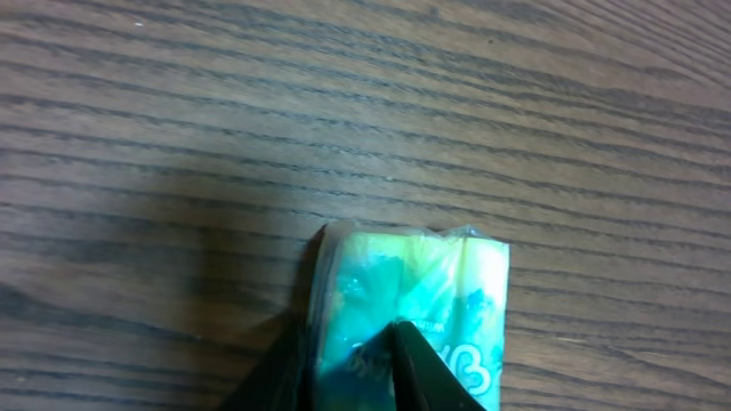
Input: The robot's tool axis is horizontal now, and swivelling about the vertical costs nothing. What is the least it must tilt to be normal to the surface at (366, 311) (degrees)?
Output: 84°
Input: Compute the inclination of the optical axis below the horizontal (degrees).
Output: 72°
